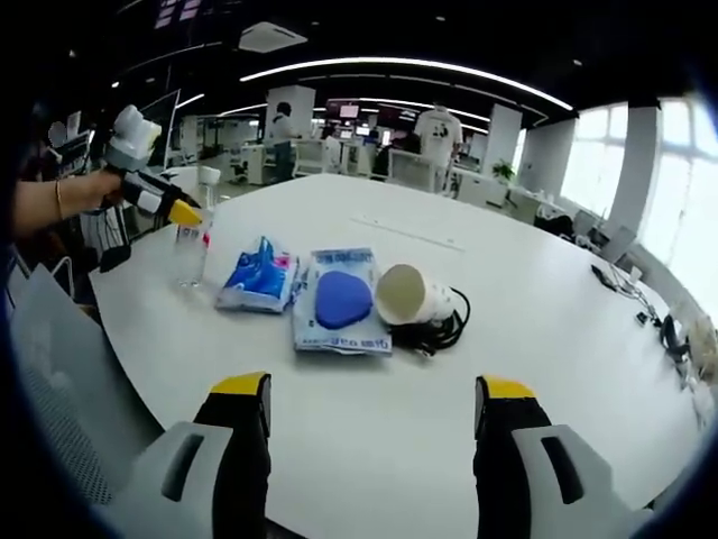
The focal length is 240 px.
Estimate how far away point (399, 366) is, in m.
0.243
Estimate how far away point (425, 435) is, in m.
0.175
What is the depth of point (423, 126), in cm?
226.3
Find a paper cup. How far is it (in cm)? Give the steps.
Position in the image: (407, 298)
Edges: (413, 266), (418, 322)
Size in pixels = sqrt((418 - 413)^2 + (322 - 266)^2) = 56 px
True size: about 6.0 cm
Distance from the camera = focal length * true size / size in pixels = 240 * 6.0 / 56 = 25.7 cm
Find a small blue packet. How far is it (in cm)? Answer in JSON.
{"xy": [260, 281], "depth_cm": 30.1}
